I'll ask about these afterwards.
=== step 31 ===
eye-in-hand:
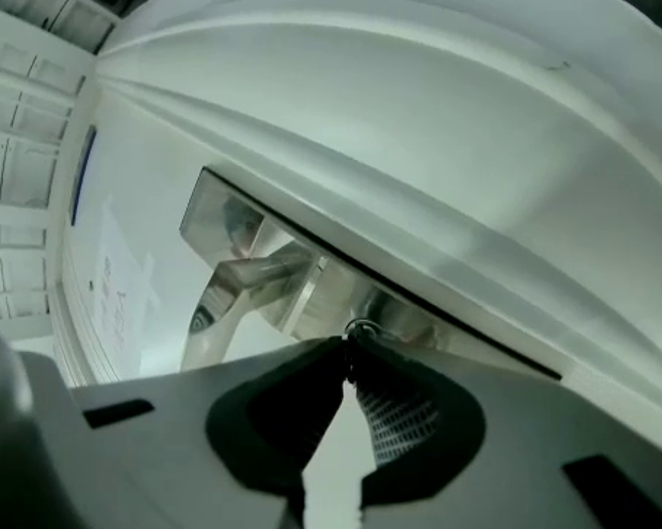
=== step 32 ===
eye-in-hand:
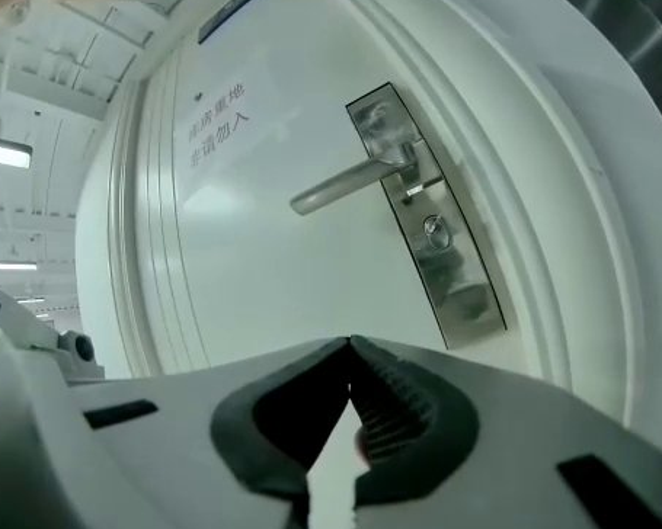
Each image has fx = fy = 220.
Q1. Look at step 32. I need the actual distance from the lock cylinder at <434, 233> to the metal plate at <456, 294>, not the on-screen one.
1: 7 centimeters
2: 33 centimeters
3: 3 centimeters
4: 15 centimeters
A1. 1

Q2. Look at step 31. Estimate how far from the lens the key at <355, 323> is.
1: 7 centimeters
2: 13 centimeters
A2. 2

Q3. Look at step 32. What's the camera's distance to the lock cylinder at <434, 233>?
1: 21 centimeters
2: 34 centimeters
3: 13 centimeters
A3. 1

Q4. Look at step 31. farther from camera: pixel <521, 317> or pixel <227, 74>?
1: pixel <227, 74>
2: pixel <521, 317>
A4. 1

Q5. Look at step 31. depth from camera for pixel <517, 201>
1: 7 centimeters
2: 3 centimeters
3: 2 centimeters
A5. 1

